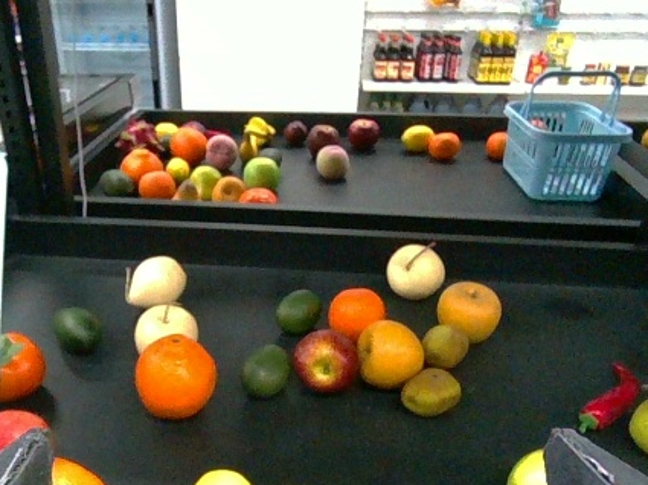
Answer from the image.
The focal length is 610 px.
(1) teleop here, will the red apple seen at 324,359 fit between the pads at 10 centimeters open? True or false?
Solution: true
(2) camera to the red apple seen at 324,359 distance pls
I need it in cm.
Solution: Roughly 74.0 centimeters from the viewpoint.
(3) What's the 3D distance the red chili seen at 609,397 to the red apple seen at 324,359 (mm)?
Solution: 334 millimeters
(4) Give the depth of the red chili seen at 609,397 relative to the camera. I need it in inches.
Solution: About 27.7 inches from the camera.
